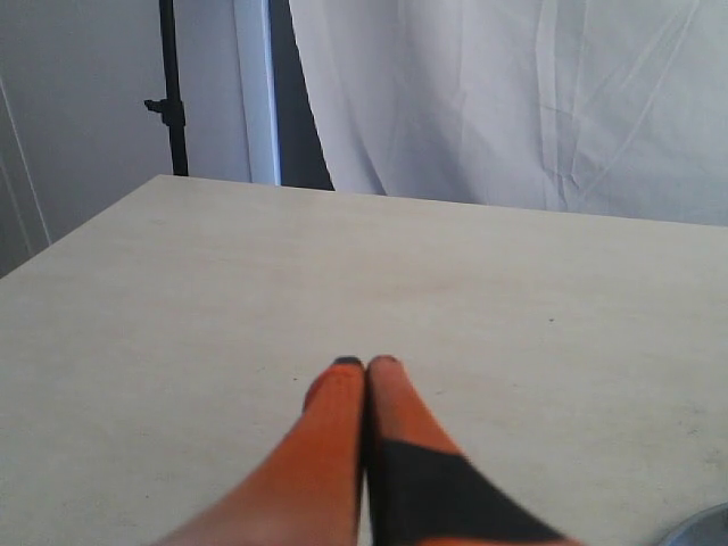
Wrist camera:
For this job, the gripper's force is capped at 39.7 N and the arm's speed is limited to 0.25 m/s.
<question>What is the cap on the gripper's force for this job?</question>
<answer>The gripper's force is capped at 39.7 N.</answer>
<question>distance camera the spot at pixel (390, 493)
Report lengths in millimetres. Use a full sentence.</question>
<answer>Along the camera's viewing axis, the spot at pixel (390, 493) is 71 millimetres out.</answer>
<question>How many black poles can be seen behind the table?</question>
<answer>One black pole</answer>
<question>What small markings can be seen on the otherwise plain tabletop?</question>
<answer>The tabletop has a few tiny dark specks on it.</answer>
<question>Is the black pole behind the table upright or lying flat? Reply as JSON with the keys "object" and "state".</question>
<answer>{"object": "black pole", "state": "upright"}</answer>
